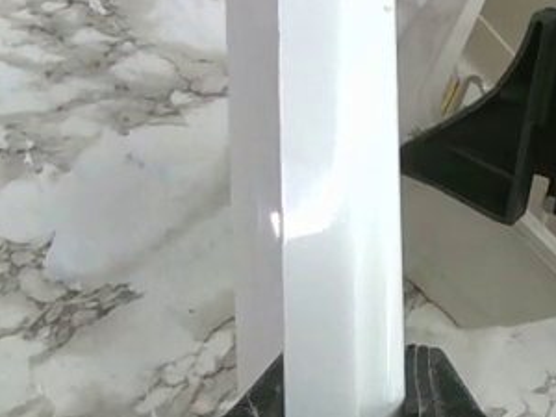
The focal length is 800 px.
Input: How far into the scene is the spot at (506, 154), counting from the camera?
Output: 37.7 cm.
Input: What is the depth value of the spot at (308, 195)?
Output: 10.9 cm.
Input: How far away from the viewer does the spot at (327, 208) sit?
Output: 10.8 cm.
